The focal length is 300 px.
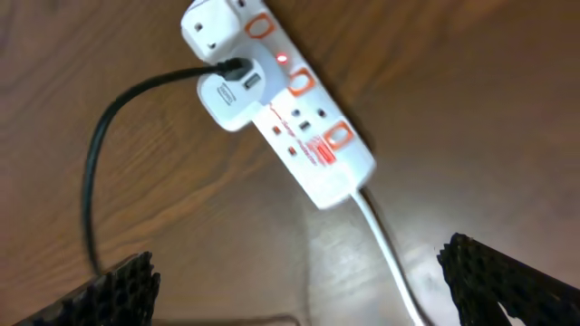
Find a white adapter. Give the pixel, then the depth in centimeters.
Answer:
(227, 95), 21.7 centimeters

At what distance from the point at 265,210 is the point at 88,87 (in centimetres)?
23.0

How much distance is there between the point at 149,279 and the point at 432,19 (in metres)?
0.255

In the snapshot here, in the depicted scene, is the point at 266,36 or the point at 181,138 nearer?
the point at 266,36

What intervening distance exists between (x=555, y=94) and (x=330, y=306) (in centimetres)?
27.8

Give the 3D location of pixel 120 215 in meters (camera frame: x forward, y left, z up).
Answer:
(0.348, 0.199, -0.064)

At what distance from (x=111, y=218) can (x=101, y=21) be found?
0.720 feet

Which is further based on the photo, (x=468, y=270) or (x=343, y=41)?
(x=343, y=41)

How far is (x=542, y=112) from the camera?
8.95 inches

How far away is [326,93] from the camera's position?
0.793 ft

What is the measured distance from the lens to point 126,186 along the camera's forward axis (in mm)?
334

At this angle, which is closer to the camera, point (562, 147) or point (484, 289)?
point (484, 289)

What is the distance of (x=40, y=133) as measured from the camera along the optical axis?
0.342 meters

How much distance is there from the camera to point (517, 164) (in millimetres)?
241

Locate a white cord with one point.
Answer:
(385, 249)

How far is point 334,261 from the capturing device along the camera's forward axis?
11.84 inches

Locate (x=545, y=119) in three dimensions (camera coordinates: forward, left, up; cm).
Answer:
(22.8, -20.2, 3.3)

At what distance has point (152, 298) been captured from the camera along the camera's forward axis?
0.099 metres

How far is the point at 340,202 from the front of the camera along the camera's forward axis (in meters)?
0.283
